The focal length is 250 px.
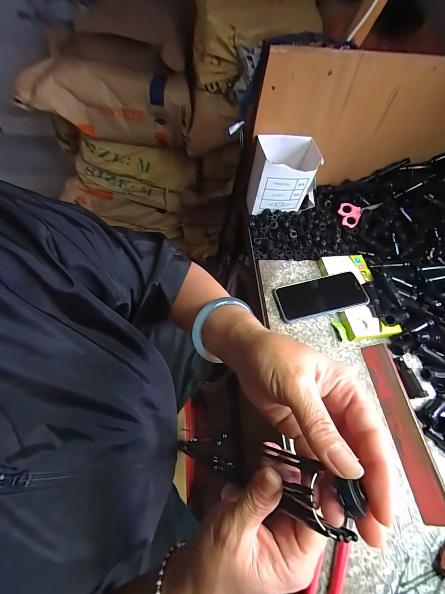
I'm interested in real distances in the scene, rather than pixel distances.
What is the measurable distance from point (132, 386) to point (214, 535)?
0.169 meters

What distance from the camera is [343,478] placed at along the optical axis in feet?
0.427

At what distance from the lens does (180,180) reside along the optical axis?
101.9 cm

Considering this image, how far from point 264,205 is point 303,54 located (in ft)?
0.826

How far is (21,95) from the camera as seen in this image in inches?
29.98

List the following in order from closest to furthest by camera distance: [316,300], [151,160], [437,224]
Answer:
[316,300]
[437,224]
[151,160]

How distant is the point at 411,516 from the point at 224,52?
3.777ft

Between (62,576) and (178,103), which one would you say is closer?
(62,576)

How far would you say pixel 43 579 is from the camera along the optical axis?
18.3 cm

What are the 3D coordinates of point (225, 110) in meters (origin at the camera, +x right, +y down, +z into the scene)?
(0.012, -0.666, 0.877)

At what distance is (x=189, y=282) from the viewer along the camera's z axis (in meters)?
0.294

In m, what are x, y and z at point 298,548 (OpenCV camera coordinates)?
(0.049, 0.163, 0.159)

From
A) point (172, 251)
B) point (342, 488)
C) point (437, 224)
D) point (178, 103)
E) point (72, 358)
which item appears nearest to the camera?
point (342, 488)

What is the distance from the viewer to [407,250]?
0.522 metres

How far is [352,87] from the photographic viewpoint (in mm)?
453

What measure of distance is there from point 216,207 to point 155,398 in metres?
1.006

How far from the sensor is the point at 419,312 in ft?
1.441

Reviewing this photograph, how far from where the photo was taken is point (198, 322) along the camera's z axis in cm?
24.4

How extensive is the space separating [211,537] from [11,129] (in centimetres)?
198.8

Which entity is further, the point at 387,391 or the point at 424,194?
the point at 424,194

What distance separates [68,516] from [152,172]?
107.5 centimetres

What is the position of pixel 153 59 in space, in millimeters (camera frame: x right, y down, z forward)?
(-211, -729, 752)

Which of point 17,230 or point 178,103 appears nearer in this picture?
point 17,230
